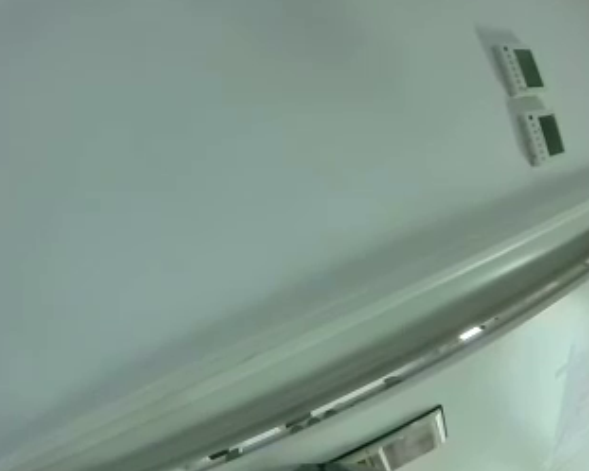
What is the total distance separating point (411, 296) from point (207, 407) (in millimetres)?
294

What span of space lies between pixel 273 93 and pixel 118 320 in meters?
0.319

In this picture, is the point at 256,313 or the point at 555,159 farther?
the point at 555,159

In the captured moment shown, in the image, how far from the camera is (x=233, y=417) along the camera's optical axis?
30.3 centimetres

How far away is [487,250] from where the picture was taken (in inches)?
13.90

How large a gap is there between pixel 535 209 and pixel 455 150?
17.1 centimetres

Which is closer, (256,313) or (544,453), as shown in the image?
(256,313)

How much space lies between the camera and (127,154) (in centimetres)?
31.3

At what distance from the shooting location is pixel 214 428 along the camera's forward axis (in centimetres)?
29.8

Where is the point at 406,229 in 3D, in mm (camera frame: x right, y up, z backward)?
(139, 11, -351)

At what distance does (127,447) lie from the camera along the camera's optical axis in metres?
0.285

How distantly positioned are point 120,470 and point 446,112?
0.666 m

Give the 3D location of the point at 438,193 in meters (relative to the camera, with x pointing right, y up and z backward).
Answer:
(0.185, 0.062, -0.359)

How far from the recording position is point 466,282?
1.130ft

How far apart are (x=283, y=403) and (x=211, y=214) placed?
242 mm

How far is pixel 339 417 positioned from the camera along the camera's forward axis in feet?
0.938

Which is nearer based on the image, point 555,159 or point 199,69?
point 199,69

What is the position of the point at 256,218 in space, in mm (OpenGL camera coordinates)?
(-42, 20, -329)

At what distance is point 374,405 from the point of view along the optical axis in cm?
28.9

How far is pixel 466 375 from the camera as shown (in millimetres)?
325

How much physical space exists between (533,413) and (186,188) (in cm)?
68.3
